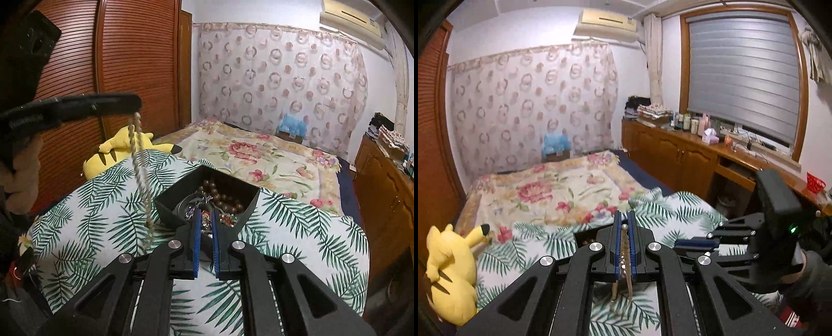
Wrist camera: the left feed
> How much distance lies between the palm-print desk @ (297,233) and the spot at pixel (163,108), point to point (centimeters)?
129.1 cm
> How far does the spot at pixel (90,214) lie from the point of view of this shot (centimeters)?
27.1 cm
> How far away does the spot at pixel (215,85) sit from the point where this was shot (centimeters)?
197.6 cm
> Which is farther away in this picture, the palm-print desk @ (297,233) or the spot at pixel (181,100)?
The spot at pixel (181,100)
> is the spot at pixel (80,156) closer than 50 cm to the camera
No
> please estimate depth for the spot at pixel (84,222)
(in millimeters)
253 mm
